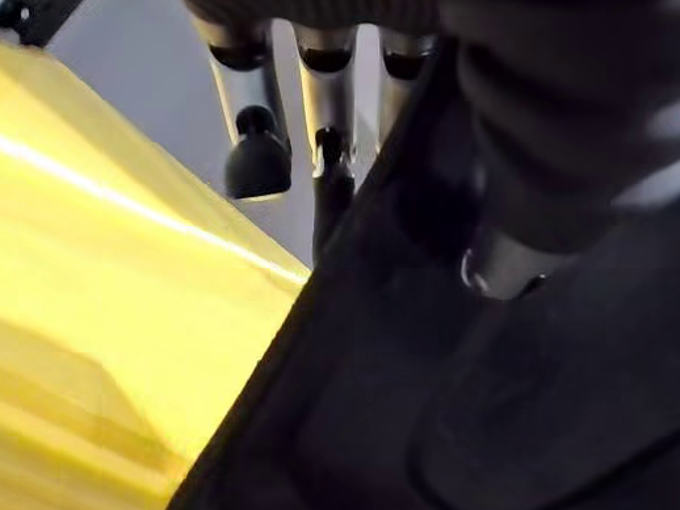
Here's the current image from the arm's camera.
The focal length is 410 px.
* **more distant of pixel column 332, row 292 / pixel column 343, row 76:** Pixel column 343, row 76
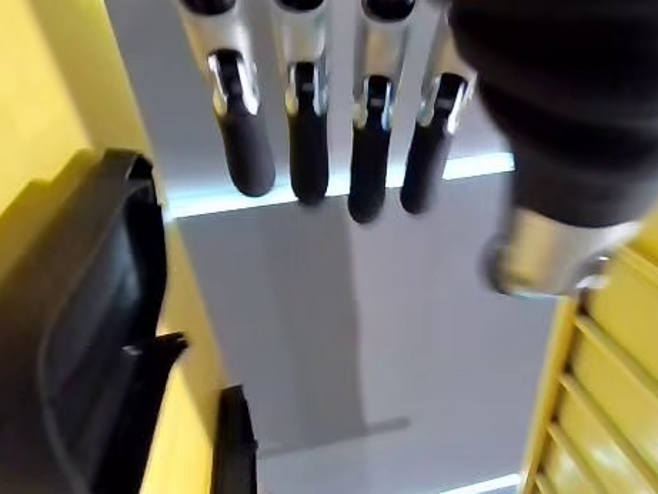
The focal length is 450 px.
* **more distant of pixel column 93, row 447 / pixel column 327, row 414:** Pixel column 327, row 414
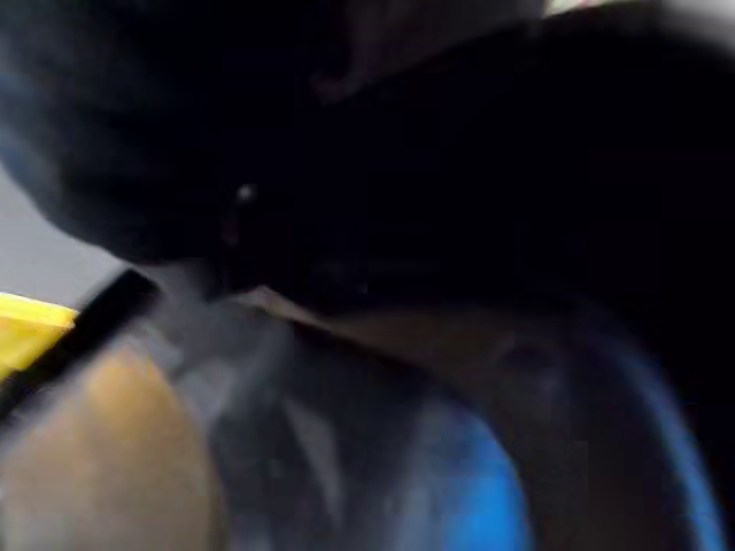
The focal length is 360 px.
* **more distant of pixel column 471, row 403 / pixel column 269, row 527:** Pixel column 269, row 527
